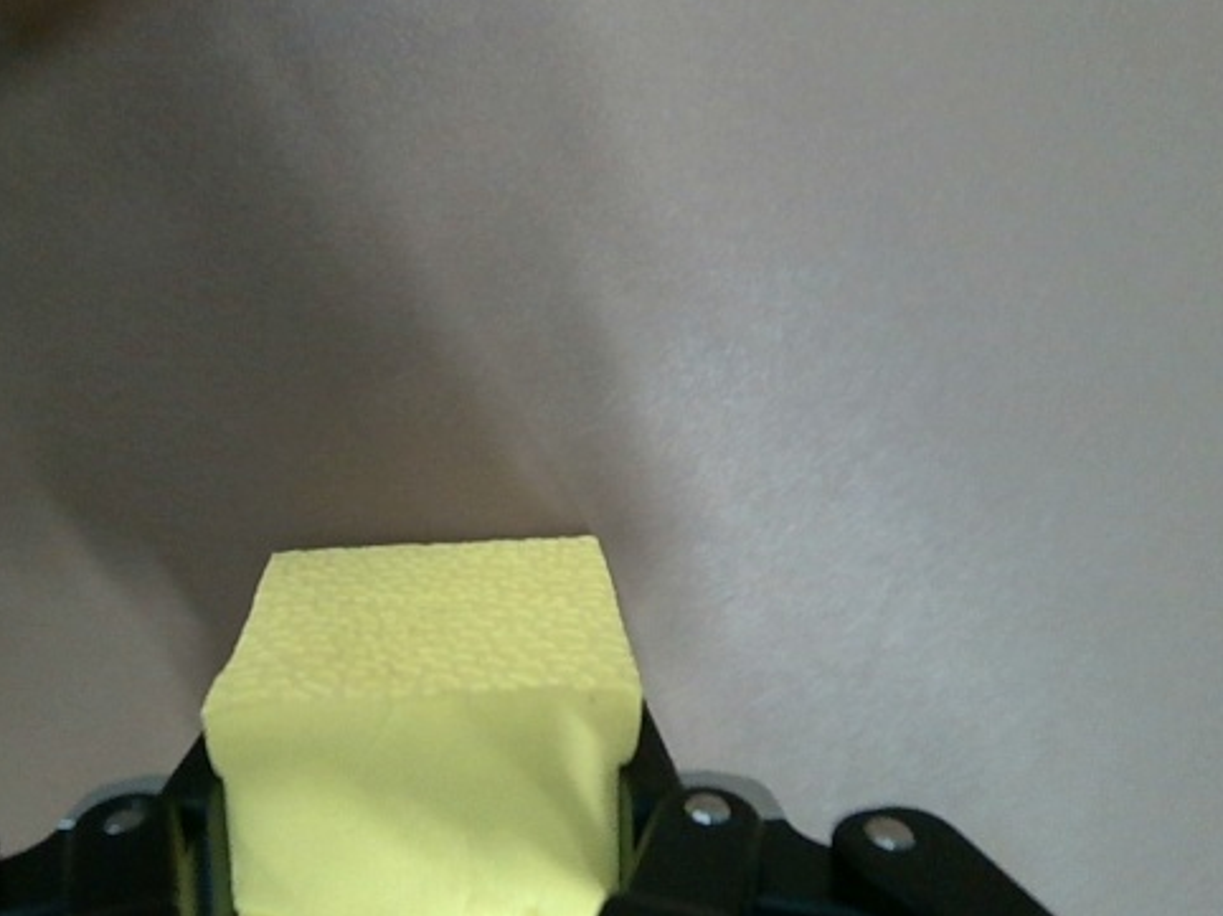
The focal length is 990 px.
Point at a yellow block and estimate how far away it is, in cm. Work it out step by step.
Position in the image: (422, 709)
Opposite edges: (209, 749), (633, 749)
Apparent size = 633 − 209 = 424 px
Physical size ≈ 5.3 cm
Distance = focal length × physical size ÷ apparent size = 990 × 5.3 ÷ 424 = 12.4 cm
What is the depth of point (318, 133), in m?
0.173
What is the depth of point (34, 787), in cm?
18.7
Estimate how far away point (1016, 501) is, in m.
0.177
